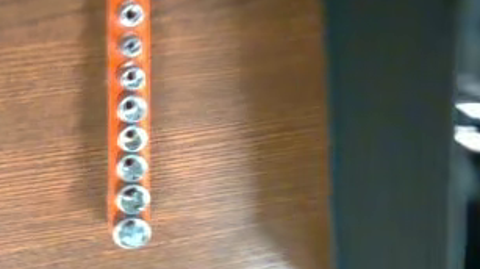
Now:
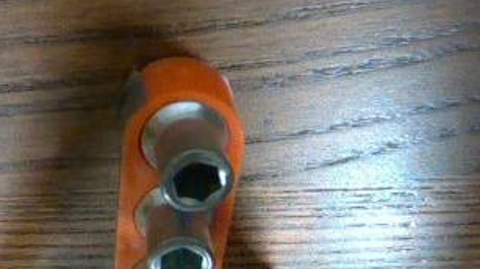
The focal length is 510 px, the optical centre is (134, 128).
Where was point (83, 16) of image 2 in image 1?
out of view
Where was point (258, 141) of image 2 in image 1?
out of view
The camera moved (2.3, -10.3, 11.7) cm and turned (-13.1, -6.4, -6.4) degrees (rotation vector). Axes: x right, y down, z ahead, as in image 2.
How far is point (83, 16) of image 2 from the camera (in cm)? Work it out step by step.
Match in image 1: out of view, so can't triangulate
Estimated depth ≈ 6.9 cm
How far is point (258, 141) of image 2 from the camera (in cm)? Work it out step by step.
Match in image 1: out of view, so can't triangulate
Estimated depth ≈ 7.9 cm
